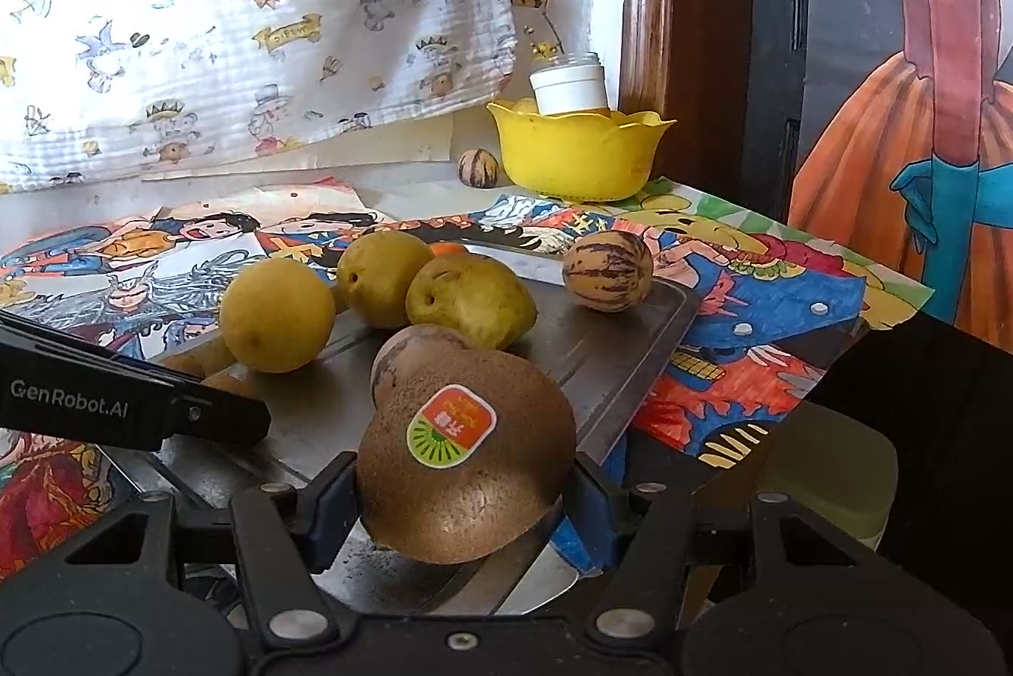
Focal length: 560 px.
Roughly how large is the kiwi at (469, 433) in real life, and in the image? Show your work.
Actual size ~ 5.2 cm
Opposite edges: (447, 565), (485, 346)
Size in the image = sqrt((485 - 447)**2 + (565 - 346)**2) = 222 px
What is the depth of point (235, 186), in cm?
54.8
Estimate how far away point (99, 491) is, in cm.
17.6
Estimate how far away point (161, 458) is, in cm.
19.4
